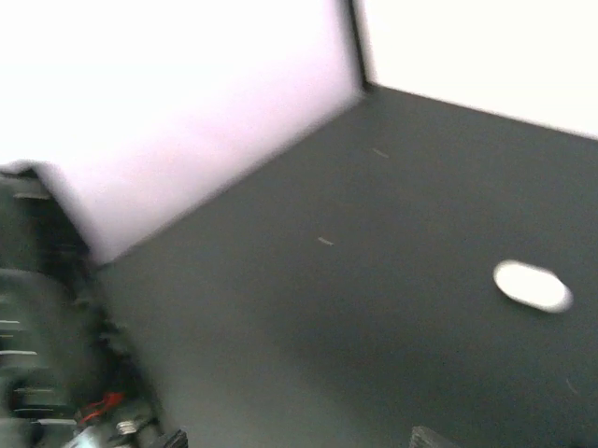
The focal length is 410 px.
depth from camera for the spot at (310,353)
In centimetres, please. 48.3 cm or so.
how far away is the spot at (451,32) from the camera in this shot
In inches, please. Somewhere near 29.0 in.
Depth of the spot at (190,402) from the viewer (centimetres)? 47.8 cm or so.
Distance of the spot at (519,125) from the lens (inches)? The camera is 26.8 in from the spot at (519,125).
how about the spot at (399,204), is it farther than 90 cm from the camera No
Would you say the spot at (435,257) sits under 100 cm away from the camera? Yes
